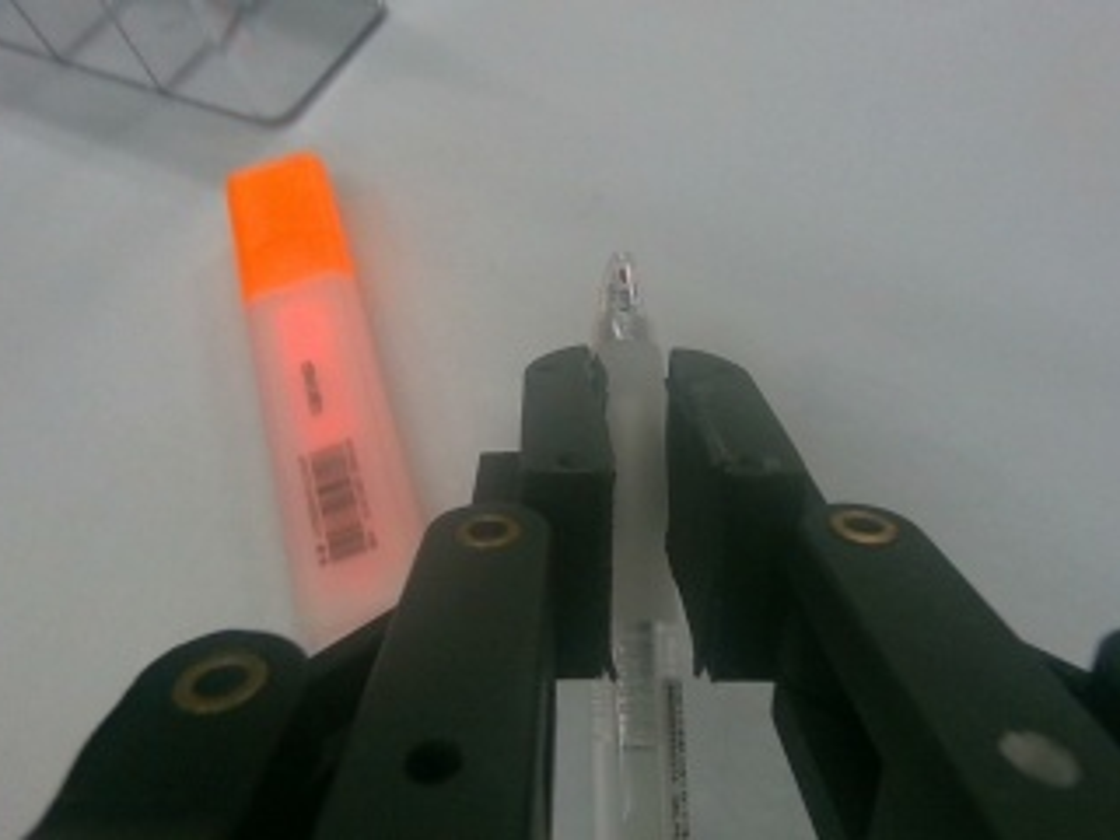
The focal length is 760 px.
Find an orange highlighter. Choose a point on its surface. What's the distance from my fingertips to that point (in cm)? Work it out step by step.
Where the fingertips would meet: pixel (636, 464), depth ≈ 11.2 cm
Orange highlighter: pixel (348, 502), depth ≈ 13.8 cm
Ahead = object depth - fingertip depth = 13.8 - 11.2 = 2.6 cm
Right of the fingertips ≈ -5.0 cm
Down from the fingertips ≈ 0.8 cm
Total distance = sqrt(ahead^2 + right^2 + down^2) = sqrt(2.6^2 + (-5.0)^2 + 0.8^2) = 5.7 cm
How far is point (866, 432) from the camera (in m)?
0.155
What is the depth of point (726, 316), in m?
0.170
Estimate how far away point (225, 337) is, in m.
0.177
